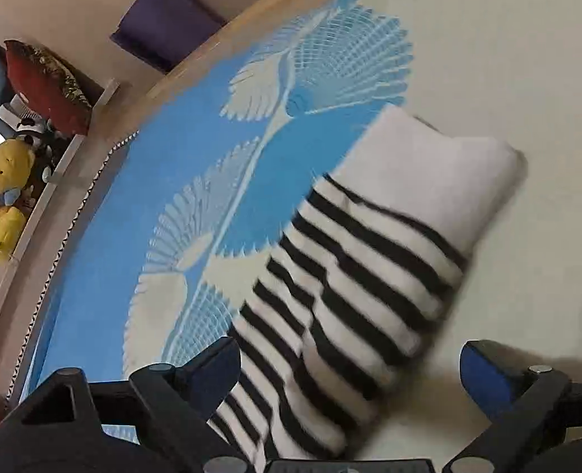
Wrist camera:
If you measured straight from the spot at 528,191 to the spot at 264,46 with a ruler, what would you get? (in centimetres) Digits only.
43.1

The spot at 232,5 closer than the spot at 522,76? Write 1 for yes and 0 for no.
0

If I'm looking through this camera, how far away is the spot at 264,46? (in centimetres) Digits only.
48.8

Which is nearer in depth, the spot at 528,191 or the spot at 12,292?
spot at 528,191

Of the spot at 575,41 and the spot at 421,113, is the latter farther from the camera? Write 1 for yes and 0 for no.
1

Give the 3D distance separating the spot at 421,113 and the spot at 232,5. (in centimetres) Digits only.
95.4

